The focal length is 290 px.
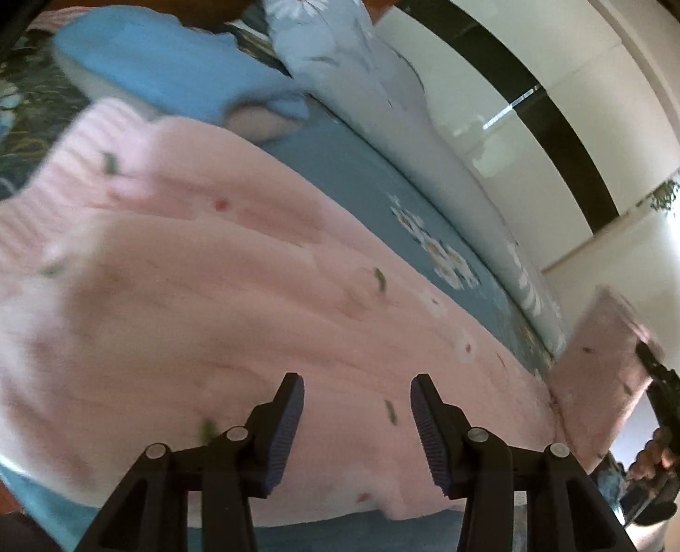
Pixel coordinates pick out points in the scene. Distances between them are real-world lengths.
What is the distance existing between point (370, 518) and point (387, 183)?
0.477 m

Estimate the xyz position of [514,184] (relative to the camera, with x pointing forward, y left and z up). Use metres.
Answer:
(1.553, -1.129, 0.629)

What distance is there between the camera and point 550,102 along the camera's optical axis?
1172 mm

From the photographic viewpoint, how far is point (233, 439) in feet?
0.220

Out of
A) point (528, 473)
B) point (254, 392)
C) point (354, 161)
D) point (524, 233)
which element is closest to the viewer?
point (528, 473)

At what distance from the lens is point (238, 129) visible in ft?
0.734

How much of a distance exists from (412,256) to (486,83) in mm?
1684

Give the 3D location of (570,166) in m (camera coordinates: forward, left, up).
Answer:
(1.317, -1.491, 0.773)

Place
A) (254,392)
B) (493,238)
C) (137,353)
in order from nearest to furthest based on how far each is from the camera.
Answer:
(137,353) < (254,392) < (493,238)

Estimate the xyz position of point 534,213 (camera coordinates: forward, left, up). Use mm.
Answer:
(1583, -1310, 463)

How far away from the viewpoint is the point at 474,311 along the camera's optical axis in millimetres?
418

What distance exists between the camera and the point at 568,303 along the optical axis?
2.036m

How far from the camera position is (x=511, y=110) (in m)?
1.318

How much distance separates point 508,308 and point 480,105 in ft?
4.866

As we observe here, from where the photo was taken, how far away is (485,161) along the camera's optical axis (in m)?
1.554

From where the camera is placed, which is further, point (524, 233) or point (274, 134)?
point (524, 233)

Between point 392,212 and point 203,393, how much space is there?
14.80 inches

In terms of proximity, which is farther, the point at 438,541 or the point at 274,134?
the point at 274,134

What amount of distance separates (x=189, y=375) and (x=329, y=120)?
53.4cm

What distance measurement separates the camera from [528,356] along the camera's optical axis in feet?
1.635

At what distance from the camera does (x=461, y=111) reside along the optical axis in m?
1.445

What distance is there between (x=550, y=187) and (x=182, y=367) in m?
2.088

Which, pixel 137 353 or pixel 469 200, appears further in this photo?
pixel 469 200
